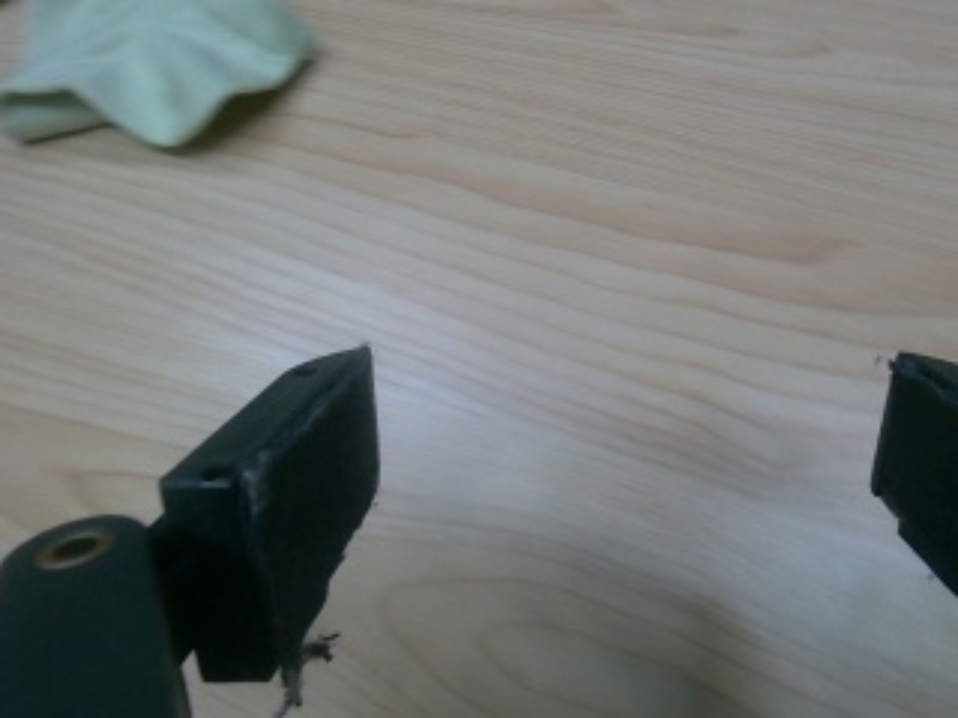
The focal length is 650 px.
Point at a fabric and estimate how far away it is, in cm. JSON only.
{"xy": [136, 67], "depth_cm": 20.6}
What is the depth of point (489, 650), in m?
0.124
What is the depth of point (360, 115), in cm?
21.3
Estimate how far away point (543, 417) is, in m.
0.152
